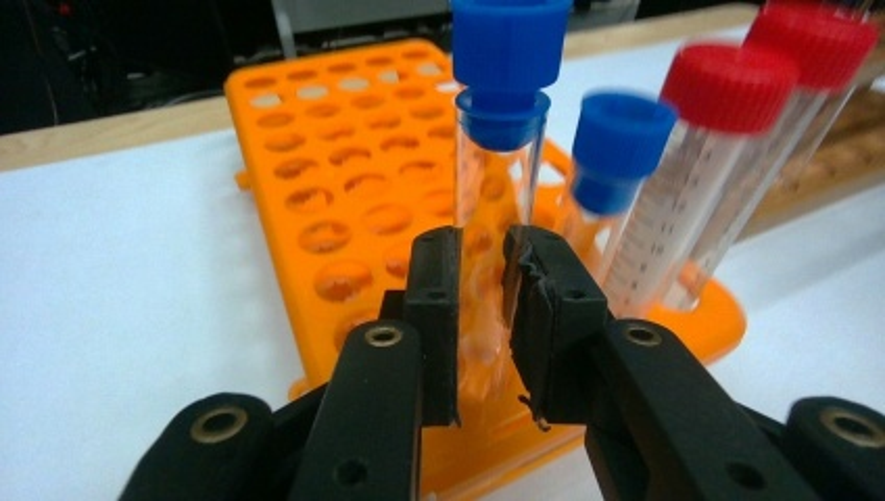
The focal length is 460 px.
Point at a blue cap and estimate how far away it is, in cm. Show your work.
Position in the image: (625, 122)
Opposite edges: (575, 145), (657, 163)
Size in the image = sqrt((657 - 575)^2 + (163 - 145)^2) = 84 px
Physical size: about 1.4 cm
Depth = focal length * physical size / size in the image = 460 * 1.4 / 84 = 7.7 cm
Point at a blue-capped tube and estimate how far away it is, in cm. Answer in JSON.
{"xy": [508, 34], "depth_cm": 5.4}
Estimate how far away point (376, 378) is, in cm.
6.1
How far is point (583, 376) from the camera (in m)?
0.076
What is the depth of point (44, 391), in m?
0.166
